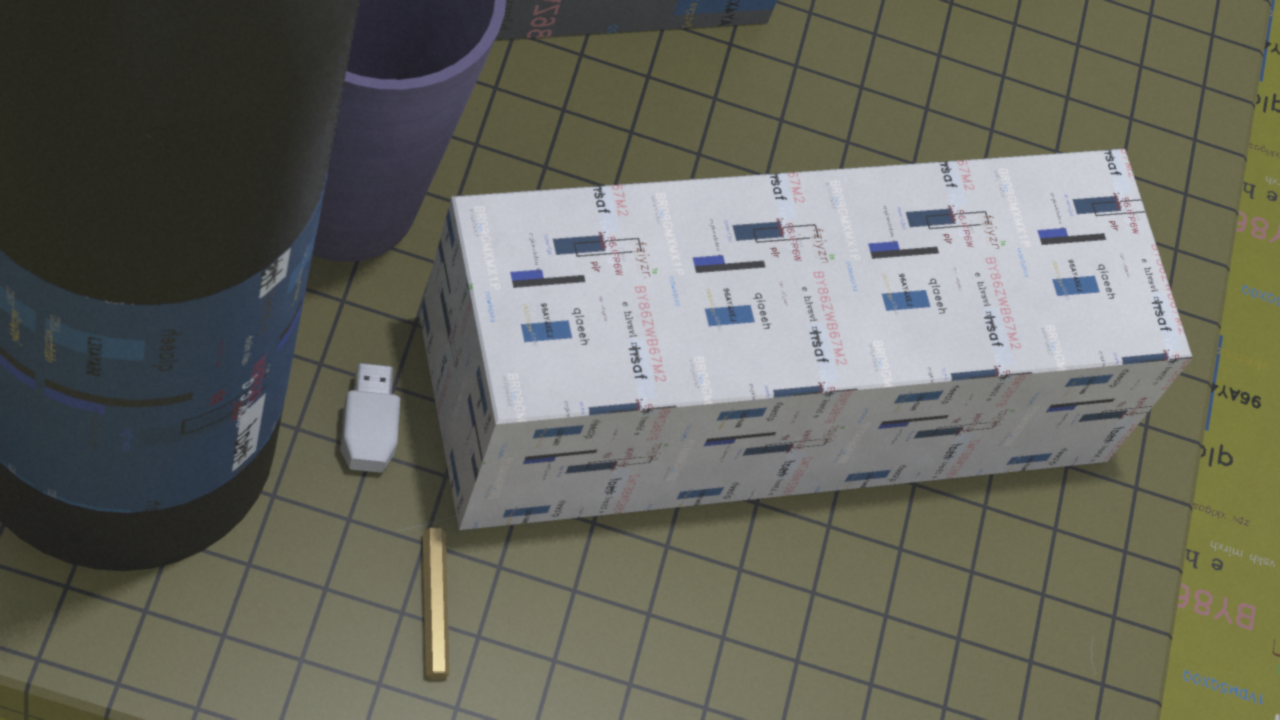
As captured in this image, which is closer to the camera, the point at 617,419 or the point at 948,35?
the point at 617,419

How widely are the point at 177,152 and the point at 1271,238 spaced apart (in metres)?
1.30

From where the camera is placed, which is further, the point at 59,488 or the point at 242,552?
the point at 242,552

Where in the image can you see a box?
(792, 333)

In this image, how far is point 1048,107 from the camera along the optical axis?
0.88 m

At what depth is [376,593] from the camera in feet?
2.47

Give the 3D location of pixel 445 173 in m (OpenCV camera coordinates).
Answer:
(-0.060, -0.058, 0.822)

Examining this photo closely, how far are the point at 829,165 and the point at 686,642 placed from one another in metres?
0.17

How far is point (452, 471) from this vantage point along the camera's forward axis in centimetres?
76.8

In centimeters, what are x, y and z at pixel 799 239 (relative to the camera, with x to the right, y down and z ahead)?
(4.5, -3.4, 75.1)

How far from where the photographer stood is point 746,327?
73.4 cm

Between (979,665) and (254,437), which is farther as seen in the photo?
(979,665)

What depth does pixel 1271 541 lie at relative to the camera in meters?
1.64

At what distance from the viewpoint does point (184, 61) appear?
0.53m

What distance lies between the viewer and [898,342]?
0.74 meters

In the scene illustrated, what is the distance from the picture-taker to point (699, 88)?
0.86 m

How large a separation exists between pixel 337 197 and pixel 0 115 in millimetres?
210

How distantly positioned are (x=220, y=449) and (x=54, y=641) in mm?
82
